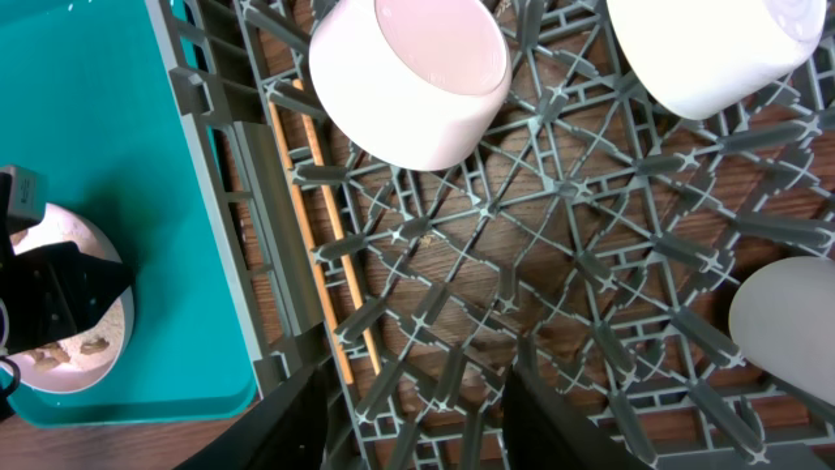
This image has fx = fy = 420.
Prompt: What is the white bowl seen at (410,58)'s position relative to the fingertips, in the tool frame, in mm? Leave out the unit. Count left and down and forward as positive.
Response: 3, -63, 152

